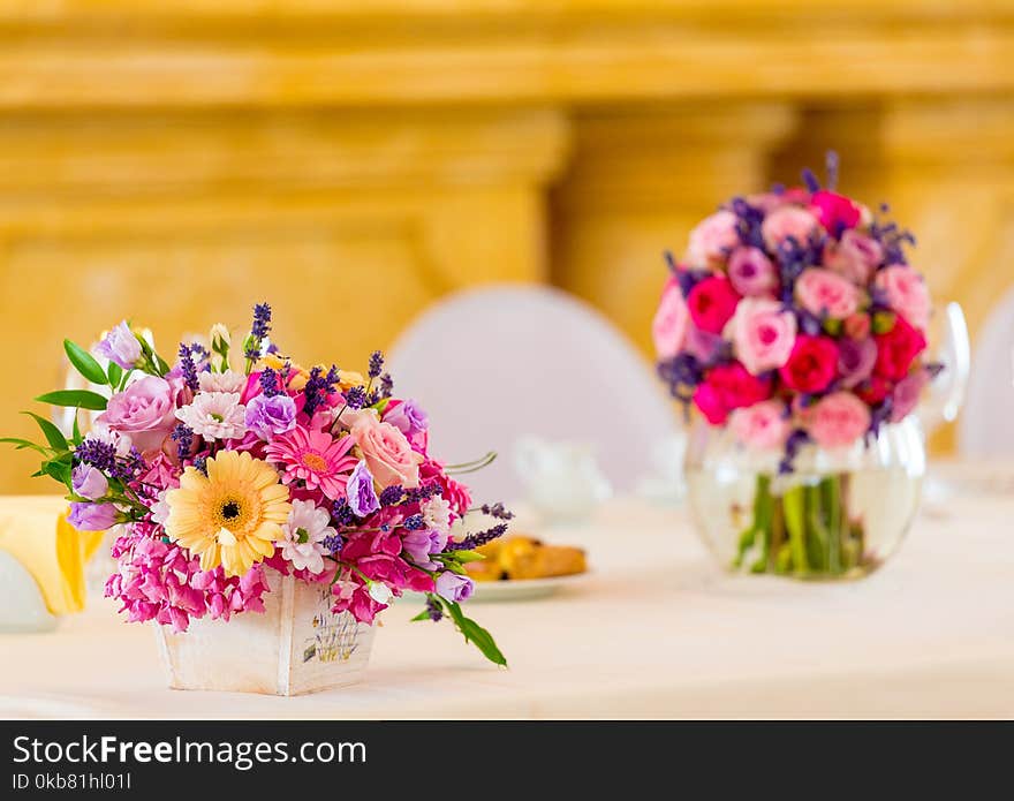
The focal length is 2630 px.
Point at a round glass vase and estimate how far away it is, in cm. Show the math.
Location: (804, 501)
Edge pixels: (691, 506), (917, 499)
Size in the image = sqrt((917 - 691)^2 + (506 - 499)^2) = 226 px
Real size ≈ 18.9 cm
Depth = focal length * real size / size in the image = 2630 * 18.9 / 226 = 219.9 cm
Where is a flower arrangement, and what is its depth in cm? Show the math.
Location: (794, 330)
Edge pixels: (791, 568), (808, 171)
Size in the image = sqrt((808 - 791)^2 + (568 - 171)^2) = 397 px
Real size ≈ 32.7 cm
Depth = focal length * real size / size in the image = 2630 * 32.7 / 397 = 216.6 cm
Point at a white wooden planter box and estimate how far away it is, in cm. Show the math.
Location: (271, 645)
Edge pixels: (163, 657), (372, 634)
Size in the image = sqrt((372 - 163)^2 + (657 - 634)^2) = 210 px
Real size ≈ 13.7 cm
Depth = focal length * real size / size in the image = 2630 * 13.7 / 210 = 171.6 cm
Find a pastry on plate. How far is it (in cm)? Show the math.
Location: (526, 560)
Edge pixels: (466, 566), (584, 558)
Size in the image = sqrt((584 - 466)^2 + (566 - 558)^2) = 118 px
Real size ≈ 9.9 cm
Depth = focal length * real size / size in the image = 2630 * 9.9 / 118 = 220.7 cm
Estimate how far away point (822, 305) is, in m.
2.131
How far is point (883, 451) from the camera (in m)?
2.198
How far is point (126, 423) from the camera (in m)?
1.677
